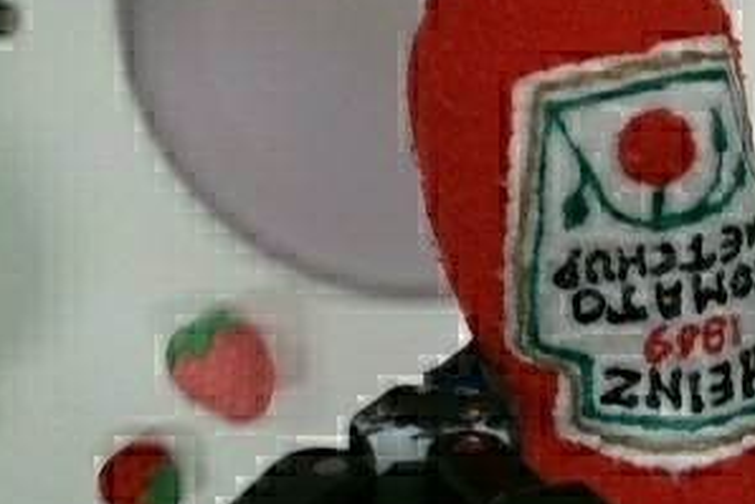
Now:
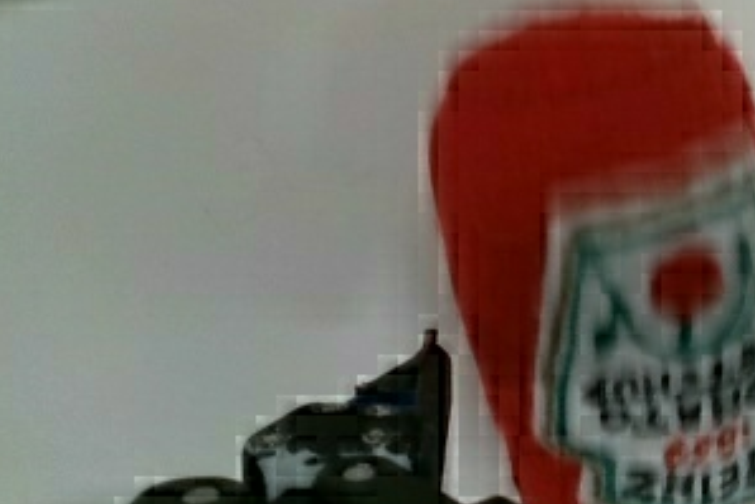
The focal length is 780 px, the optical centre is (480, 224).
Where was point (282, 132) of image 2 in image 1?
out of view
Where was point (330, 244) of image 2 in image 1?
out of view
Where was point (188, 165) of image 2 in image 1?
out of view
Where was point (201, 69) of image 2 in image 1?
out of view
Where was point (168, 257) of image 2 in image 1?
out of view
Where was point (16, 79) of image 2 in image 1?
out of view
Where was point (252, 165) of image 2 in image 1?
out of view
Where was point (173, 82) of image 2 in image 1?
out of view
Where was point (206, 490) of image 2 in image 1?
on the gripper
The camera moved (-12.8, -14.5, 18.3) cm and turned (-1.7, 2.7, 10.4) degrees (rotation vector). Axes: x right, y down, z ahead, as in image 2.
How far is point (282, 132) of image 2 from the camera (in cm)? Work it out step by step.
In image 1: out of view, so can't triangulate
Depth by eye ≈ 17.9 cm
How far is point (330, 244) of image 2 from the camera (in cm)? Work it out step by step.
In image 1: out of view, so can't triangulate
Depth by eye ≈ 17.8 cm
